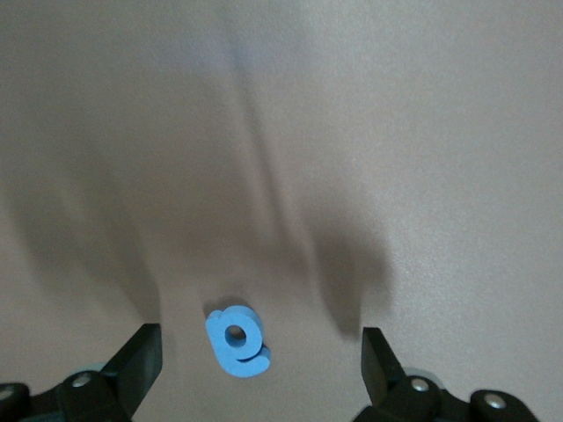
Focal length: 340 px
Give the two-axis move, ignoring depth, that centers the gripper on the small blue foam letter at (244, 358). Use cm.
0.8cm left / 0.2cm down

